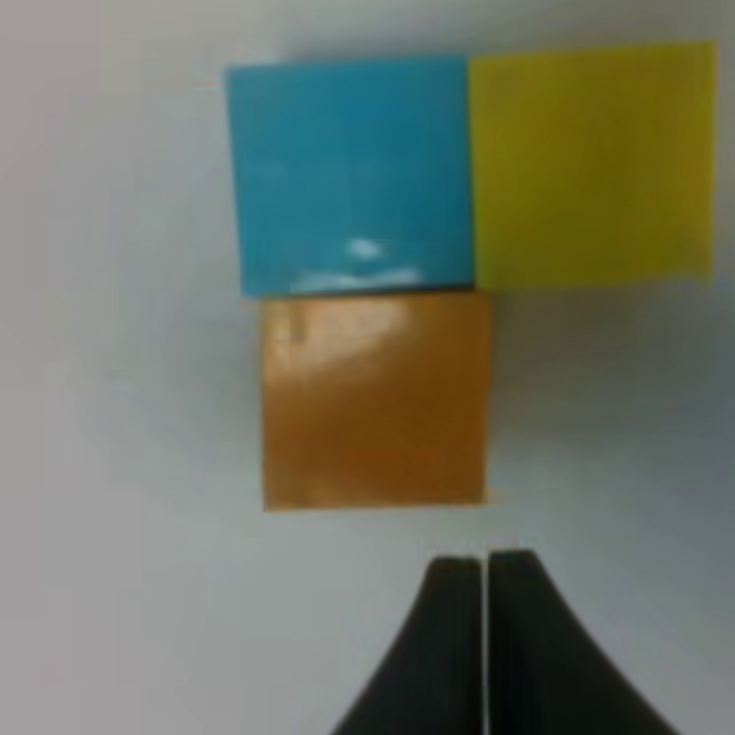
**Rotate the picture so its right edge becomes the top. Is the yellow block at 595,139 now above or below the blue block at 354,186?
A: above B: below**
A

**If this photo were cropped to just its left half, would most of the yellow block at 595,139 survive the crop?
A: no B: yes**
A

